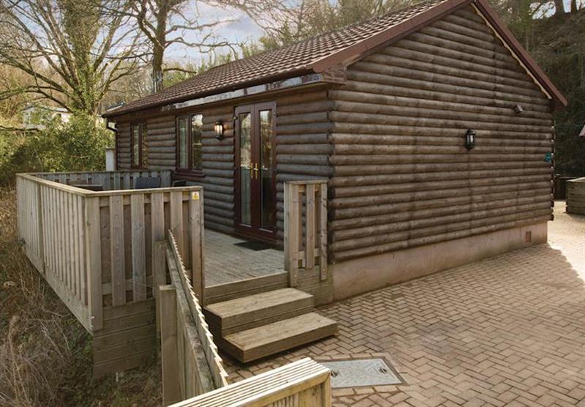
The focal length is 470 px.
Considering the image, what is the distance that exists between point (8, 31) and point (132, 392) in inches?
709

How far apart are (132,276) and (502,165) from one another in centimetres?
732

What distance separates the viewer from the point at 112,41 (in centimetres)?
1934

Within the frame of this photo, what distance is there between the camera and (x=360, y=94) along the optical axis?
21.2ft

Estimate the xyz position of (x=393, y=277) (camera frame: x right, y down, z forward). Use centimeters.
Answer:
(154, 112, 712)

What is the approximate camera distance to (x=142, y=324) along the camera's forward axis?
462cm

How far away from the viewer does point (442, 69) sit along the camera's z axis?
7754 mm

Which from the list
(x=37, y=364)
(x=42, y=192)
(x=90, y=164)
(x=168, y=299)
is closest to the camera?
(x=168, y=299)

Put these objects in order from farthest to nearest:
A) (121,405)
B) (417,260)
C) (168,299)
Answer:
(417,260), (121,405), (168,299)

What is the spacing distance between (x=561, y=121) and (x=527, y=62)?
1305 cm

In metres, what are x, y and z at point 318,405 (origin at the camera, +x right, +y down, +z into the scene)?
(0.09, 0.71, 1.66)

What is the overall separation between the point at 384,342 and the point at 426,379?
847 mm

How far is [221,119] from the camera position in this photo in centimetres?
855

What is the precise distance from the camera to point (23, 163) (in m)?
17.3

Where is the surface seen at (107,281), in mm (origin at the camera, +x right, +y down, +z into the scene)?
(-1746, 737, 4426)

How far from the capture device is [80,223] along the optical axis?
4469 mm

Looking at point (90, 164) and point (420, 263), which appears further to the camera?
point (90, 164)

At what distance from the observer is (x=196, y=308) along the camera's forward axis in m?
2.65

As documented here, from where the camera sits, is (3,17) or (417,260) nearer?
(417,260)

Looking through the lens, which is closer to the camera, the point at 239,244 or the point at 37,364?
the point at 37,364

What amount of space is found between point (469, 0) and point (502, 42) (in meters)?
1.45

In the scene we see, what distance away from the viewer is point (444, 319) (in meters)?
5.66

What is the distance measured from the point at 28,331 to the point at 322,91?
17.0ft
